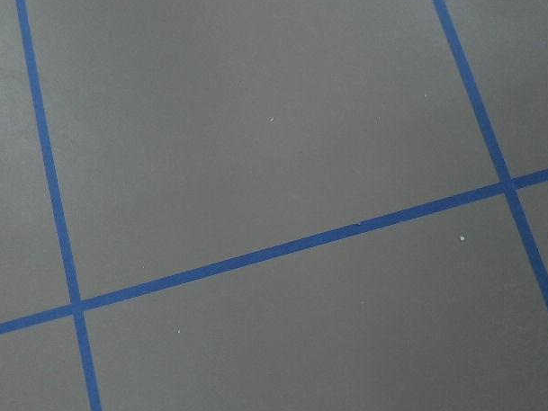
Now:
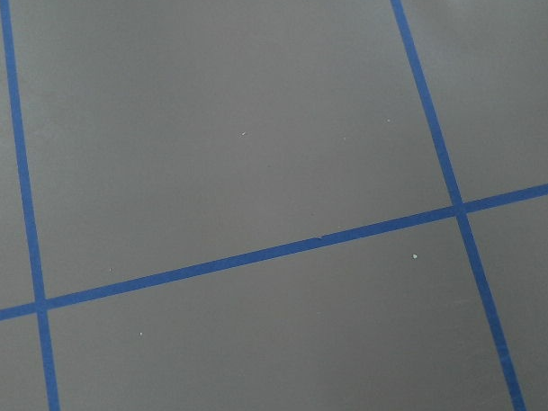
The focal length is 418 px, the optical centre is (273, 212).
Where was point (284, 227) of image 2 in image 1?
[320, 214]
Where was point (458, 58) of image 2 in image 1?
[497, 24]
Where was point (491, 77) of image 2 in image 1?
[535, 42]
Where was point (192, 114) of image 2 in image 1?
[217, 103]
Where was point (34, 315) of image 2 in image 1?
[71, 317]
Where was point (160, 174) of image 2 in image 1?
[188, 166]
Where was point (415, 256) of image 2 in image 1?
[462, 238]
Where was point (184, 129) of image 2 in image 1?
[210, 118]
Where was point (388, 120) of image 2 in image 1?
[425, 95]
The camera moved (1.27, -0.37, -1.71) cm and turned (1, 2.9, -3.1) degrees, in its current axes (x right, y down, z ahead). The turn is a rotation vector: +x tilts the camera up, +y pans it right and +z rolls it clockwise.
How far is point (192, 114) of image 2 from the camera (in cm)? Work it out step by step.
In image 1: (217, 103)
Lens distortion: small
Without the rotation = (217, 103) rotated by (-1, -2.9, 3.1) degrees = (201, 106)
Parallax in x = 201 - 192 = 9 px, too small to triangulate
Depth ~ 42.0 cm
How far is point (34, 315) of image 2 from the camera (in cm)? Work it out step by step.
In image 1: (71, 317)
Lens distortion: small
Without the rotation = (71, 317) rotated by (-1, -2.9, 3.1) degrees = (37, 316)
Parallax in x = 37 - 34 = 3 px, too small to triangulate
Depth ~ 39.7 cm
